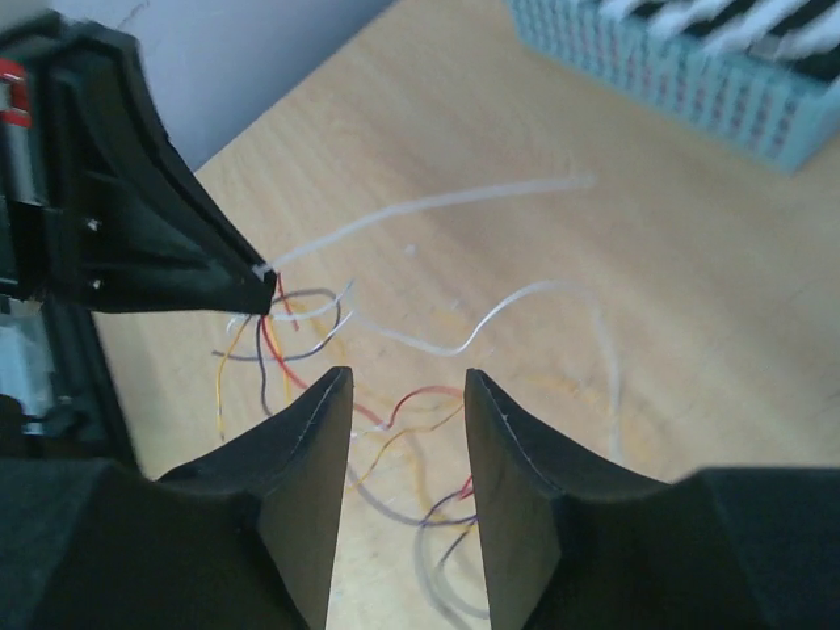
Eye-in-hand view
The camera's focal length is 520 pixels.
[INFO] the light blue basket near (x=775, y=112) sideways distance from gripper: right 8.9 in
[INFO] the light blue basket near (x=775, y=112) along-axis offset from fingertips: 8.8 in
